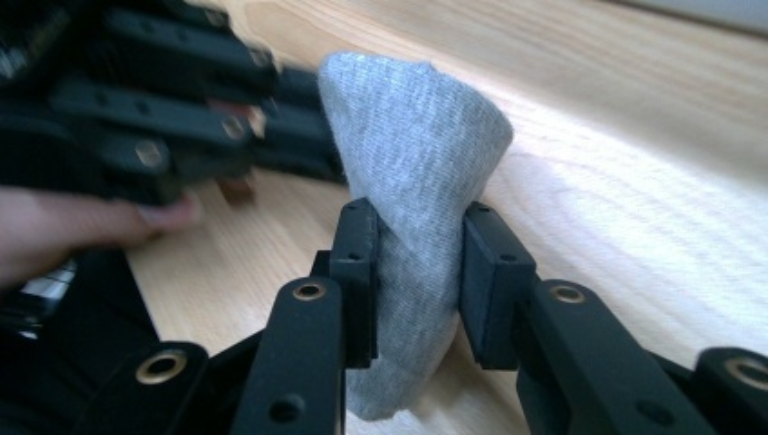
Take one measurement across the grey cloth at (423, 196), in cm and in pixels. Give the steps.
Physical size ≈ 6.6 cm
Edge pixels: (411, 63), (438, 361)
Size in the image = √((438 − 411)² + (361 − 63)²) = 299 px
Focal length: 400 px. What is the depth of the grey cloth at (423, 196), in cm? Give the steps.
Depth = focal length × physical size / size in the image = 400 × 6.6 / 299 = 8.8 cm
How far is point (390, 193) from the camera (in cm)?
8.7
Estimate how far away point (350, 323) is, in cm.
7.4
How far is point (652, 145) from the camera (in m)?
0.12
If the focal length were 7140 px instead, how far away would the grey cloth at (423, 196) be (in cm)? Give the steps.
Depth = focal length × physical size / size in the image = 7140 × 6.6 / 299 = 157.6 cm
